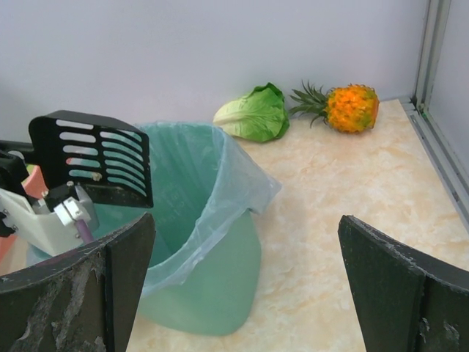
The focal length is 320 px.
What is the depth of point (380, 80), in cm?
73.4
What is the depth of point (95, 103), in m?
0.776
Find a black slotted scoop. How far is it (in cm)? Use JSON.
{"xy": [91, 148], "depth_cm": 32.2}
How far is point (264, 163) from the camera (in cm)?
70.3
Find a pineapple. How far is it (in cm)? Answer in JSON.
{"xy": [346, 106], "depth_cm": 64.1}
